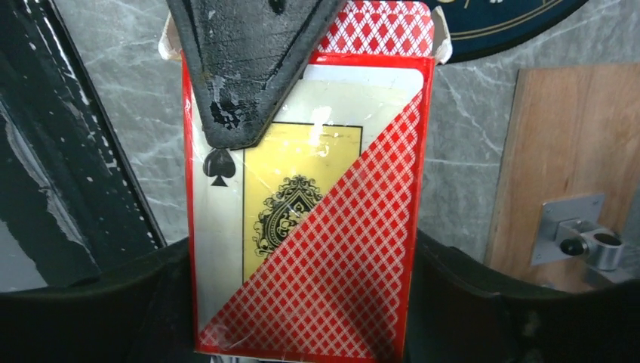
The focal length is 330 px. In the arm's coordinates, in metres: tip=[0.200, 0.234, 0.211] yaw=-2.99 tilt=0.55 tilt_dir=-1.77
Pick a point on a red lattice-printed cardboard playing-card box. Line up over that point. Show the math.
Red lattice-printed cardboard playing-card box: pixel (307, 305)
Spot straight below the gripper: (313, 221)
Offset right in the picture ≈ -0.011 m
Offset up in the picture ≈ 0.003 m
Picture right, in the arm's axes = (cos(yaw), sin(yaw)) = (cos(-2.99), sin(-2.99)) = (-0.989, -0.151)
Picture up, in the arm's axes = (-sin(yaw), cos(yaw)) = (0.151, -0.989)
Move = offset right * picture right + offset up * picture up = -0.011 * (-0.989, -0.151) + 0.003 * (0.151, -0.989) = (0.011, -0.001) m
New position = tip + move = (0.200, 0.234) + (0.011, -0.001) = (0.211, 0.233) m
Distance to move = sqrt(0.011^2 + (-0.001)^2) = 0.011 m
Lined up already (within 0.02 m)? 0.011 < 0.02, so yes
